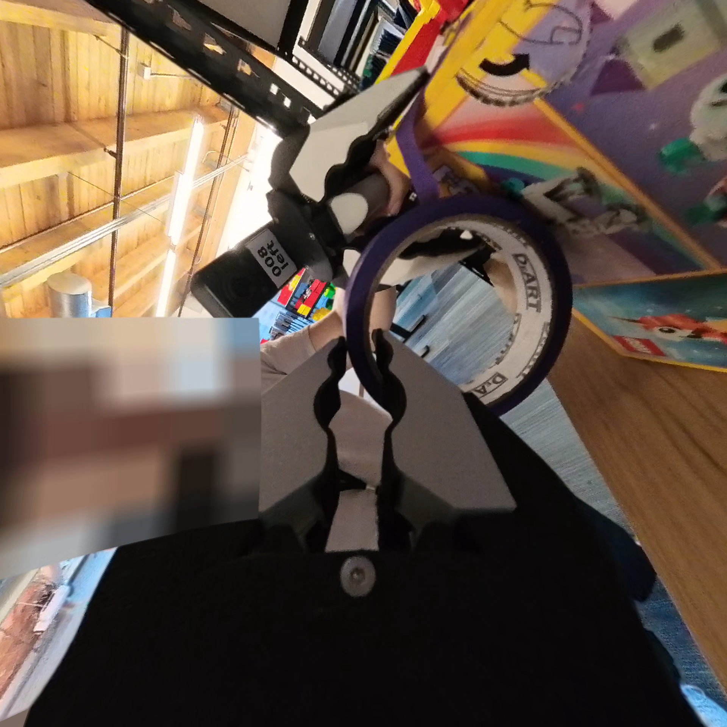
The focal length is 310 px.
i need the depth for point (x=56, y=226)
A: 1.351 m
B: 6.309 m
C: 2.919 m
C
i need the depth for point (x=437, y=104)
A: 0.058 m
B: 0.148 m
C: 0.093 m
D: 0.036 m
C
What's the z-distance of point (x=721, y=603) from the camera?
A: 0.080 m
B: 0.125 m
B
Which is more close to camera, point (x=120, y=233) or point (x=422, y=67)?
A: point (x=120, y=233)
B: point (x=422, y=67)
B
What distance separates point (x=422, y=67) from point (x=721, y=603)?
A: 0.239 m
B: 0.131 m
A
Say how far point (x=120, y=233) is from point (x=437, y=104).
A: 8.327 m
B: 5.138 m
B
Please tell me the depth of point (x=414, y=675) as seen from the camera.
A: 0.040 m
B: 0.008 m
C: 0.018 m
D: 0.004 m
A
